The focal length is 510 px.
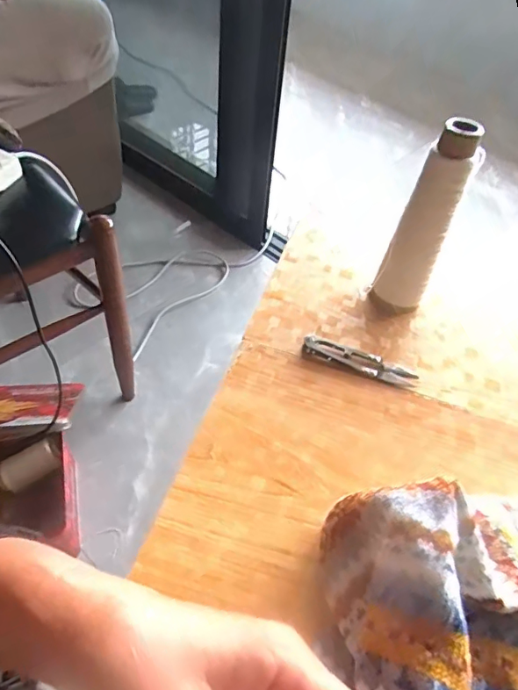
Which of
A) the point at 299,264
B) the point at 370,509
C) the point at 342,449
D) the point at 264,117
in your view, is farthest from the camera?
the point at 264,117

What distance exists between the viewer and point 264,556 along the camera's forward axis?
340mm

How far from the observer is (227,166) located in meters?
1.28

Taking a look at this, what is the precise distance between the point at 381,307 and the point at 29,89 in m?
0.83

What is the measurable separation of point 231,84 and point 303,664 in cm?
120.5

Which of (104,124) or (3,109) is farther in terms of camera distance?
(104,124)

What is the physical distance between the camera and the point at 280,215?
186.9 centimetres

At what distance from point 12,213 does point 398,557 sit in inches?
27.26

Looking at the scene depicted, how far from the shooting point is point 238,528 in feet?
1.15

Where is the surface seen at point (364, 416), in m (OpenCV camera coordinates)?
(0.087, 0.059, 0.417)

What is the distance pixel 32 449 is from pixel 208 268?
0.63 meters

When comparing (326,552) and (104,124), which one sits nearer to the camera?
(326,552)

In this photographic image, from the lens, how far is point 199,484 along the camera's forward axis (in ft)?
1.20

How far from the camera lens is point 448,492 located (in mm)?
266

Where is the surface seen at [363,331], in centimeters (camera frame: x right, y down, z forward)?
(9.9, -1.3, 48.0)

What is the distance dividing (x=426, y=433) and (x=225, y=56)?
101.6cm

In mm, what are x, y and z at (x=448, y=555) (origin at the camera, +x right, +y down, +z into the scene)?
(91, 102, 244)

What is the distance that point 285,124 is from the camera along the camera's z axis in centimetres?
186.7

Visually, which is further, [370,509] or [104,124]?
[104,124]

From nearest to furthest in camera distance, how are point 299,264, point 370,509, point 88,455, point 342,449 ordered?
point 370,509, point 342,449, point 299,264, point 88,455

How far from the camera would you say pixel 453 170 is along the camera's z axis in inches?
15.49

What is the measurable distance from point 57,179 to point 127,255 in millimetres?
519

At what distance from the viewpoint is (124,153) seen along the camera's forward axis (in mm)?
1433
